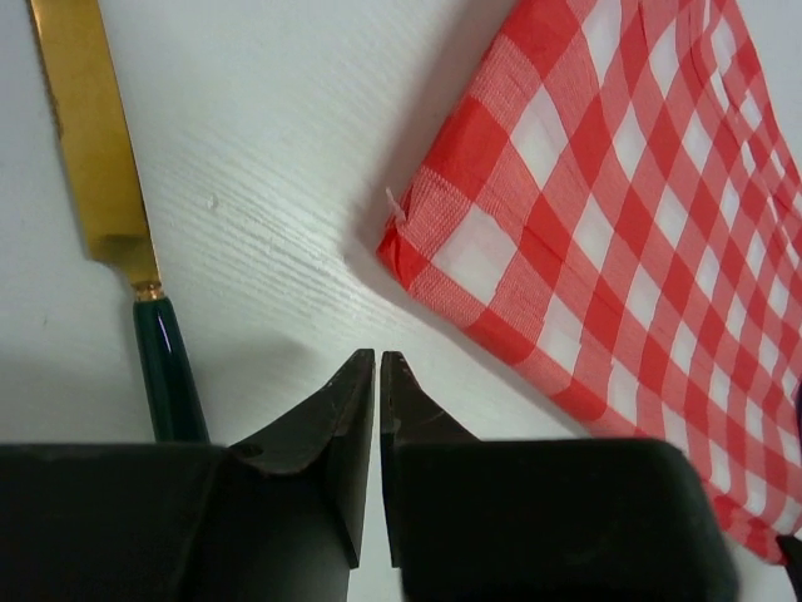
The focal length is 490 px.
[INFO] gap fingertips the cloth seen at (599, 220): 5.4 inches
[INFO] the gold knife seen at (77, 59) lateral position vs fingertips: left: 2.9 inches
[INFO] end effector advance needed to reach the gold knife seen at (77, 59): 1.5 inches
